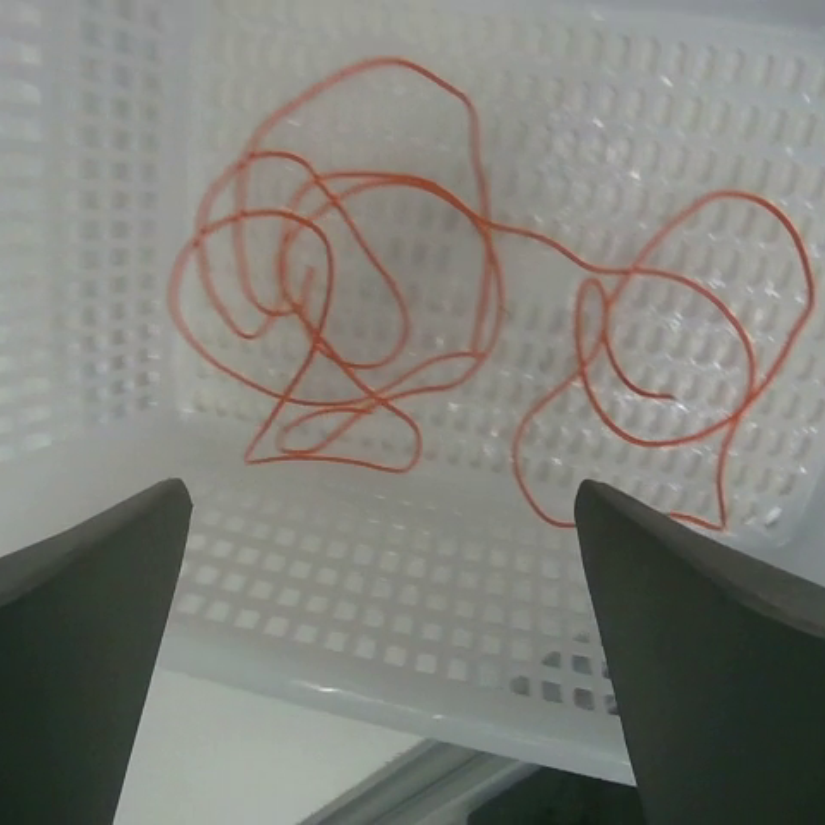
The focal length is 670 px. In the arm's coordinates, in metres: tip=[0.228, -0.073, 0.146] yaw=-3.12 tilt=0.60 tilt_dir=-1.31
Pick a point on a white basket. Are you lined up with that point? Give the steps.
White basket: pixel (28, 146)
Spot straight below the gripper: (433, 368)
Gap right in the image ≈ -0.120 m
Gap up in the image ≈ 0.081 m
Image right, in the arm's axes = (cos(yaw), sin(yaw)) = (cos(-3.12), sin(-3.12)) = (-1.000, -0.022)
Image up, in the arm's axes = (-sin(yaw), cos(yaw)) = (0.022, -1.000)
Move = gap right × image right + gap up × image up = -0.120 × (-1.000, -0.022) + 0.081 × (0.022, -1.000) = (0.122, -0.078) m
New position = tip + move = (0.228, -0.073) + (0.122, -0.078) = (0.350, -0.151) m
Length of the move = √(0.122² + (-0.078)²) = 0.145 m
Lined up (within 0.02 m)? 0.145 ≥ 0.02, so no
